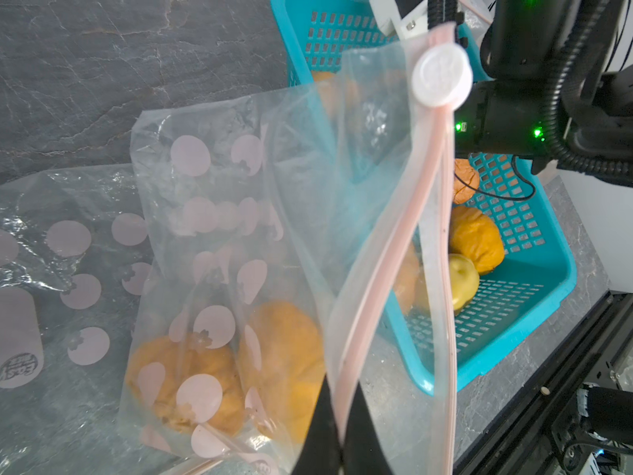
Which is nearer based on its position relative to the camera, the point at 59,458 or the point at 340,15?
the point at 59,458

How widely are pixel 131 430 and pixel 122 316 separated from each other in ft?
0.257

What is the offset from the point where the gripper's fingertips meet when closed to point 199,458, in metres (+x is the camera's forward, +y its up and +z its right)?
(0.120, -0.111, -0.099)

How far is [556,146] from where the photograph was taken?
0.172 m

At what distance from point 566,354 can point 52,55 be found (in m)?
0.725

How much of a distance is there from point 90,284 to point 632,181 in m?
0.386

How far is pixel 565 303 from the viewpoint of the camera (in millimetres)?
420

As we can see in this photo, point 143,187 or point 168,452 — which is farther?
point 143,187

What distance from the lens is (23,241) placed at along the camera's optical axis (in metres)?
0.215

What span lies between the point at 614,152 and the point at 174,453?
361 mm

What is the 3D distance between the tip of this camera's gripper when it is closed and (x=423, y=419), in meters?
0.260

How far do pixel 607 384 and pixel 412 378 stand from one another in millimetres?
471

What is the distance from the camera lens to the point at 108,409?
20.6 cm

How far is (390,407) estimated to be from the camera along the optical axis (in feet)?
0.904

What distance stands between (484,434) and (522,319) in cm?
17.4

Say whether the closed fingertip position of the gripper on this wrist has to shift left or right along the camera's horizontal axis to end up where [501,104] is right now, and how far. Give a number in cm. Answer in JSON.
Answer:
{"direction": "right", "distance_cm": 13.2}

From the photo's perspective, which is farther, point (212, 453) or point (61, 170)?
point (61, 170)

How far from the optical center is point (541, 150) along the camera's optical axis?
0.187 m

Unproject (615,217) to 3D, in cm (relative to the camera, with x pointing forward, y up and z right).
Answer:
(48.8, 4.0, 61.1)

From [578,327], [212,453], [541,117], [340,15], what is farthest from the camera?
[578,327]

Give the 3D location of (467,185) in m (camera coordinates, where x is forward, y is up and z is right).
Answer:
(0.320, 0.061, 0.191)

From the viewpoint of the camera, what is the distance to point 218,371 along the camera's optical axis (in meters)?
0.202

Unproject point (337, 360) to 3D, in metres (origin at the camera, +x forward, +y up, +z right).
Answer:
(0.072, -0.032, 0.006)

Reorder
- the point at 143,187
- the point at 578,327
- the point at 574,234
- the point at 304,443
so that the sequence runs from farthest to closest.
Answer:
the point at 574,234
the point at 578,327
the point at 143,187
the point at 304,443

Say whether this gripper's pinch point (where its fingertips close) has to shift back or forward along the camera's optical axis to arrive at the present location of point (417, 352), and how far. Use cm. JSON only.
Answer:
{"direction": "forward", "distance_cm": 9.0}

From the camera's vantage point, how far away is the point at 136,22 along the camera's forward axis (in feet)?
0.966

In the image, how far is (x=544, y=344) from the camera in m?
0.378
